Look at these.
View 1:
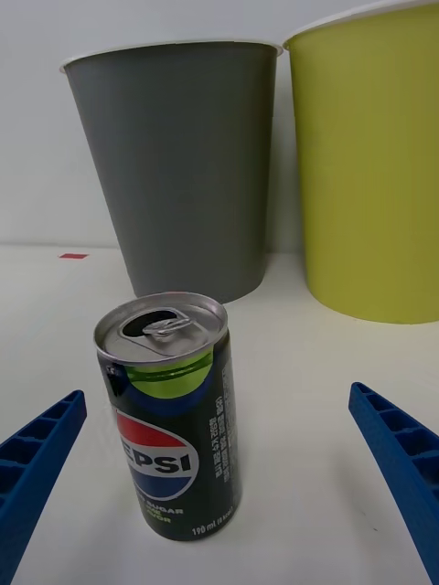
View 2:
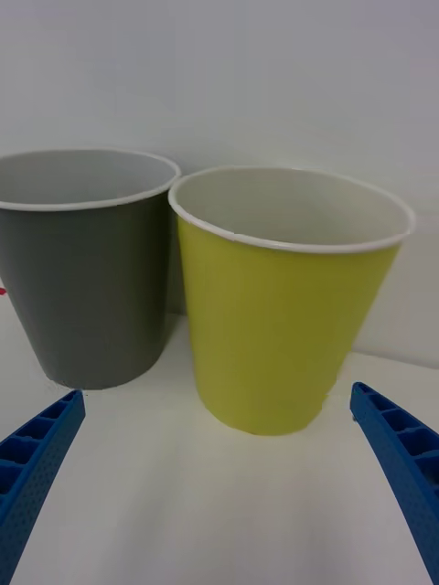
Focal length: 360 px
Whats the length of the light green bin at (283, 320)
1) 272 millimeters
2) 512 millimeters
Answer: 1) 272 millimeters
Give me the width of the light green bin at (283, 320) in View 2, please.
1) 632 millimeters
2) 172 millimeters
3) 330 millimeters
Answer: 2) 172 millimeters
